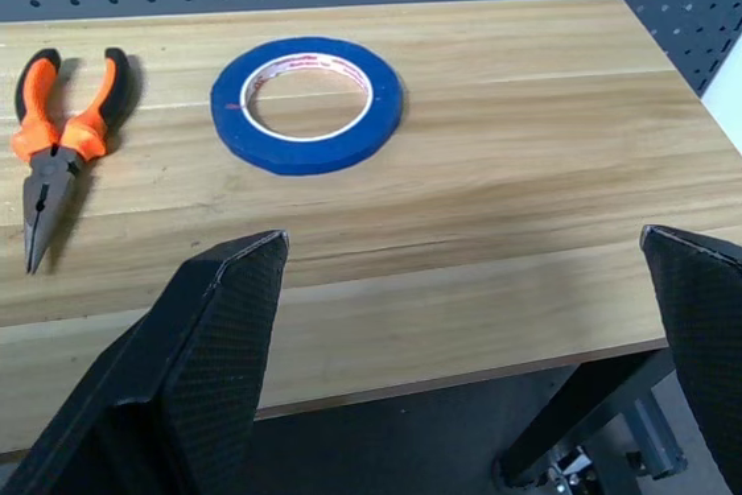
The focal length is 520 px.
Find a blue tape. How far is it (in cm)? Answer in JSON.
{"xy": [273, 152], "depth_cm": 27.8}
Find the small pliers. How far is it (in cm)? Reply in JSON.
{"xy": [57, 155], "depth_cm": 25.8}
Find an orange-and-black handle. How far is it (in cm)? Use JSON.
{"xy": [86, 130], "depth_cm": 26.5}
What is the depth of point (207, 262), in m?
0.08
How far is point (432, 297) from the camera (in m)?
0.24
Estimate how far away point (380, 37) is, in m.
0.36
